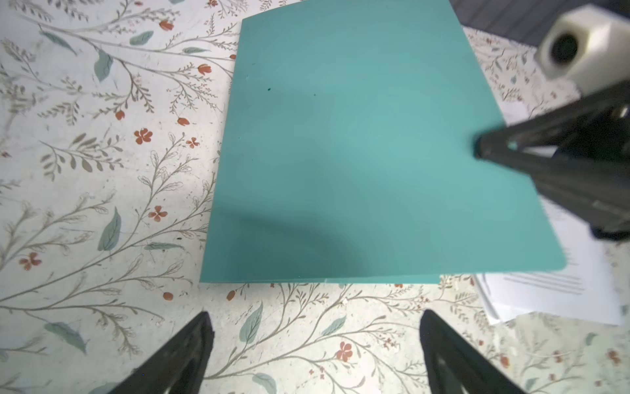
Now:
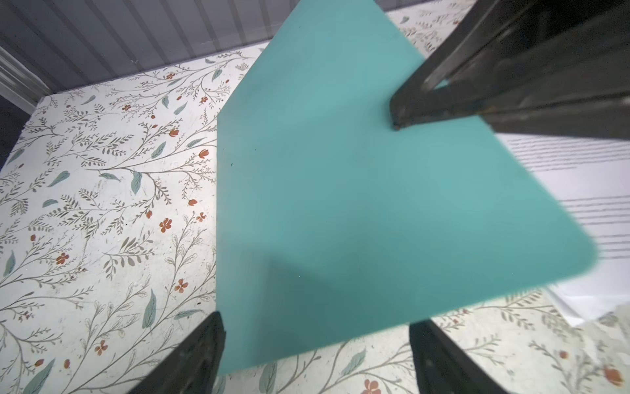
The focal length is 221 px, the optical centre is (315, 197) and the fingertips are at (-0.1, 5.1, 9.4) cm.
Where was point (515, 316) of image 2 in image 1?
[458, 310]
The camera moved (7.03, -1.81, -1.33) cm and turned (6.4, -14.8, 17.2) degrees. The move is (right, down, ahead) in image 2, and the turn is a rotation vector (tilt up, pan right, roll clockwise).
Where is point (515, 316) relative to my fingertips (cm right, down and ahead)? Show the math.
Same point in image 1: (458, 310)
Lens distortion: small
Corrected for the turn = (458, 310) rotated by (-6.4, 14.8, -17.2) degrees = (618, 305)
Parallax in x = 618 - 515 = 103 px
Pixels from centre = 618 - 315 = 303 px
Depth = (focal length * move right - pixels from centre * move ahead) / parallax = (221 * 7.03 - 303 * (-1.33)) / 103 = (1553.63 - (-402.99)) / 103 = 1956.62 / 103 = 19.0 cm
Right of the camera: about 17.3 cm
Down from the camera: about 9.6 cm
Offset = (right, down, depth) - fingertips = (17.3, 9.6, 19.0) - (-0.1, 5.1, 9.4) = (17.4, 4.5, 9.6) cm
Between the fingers? no
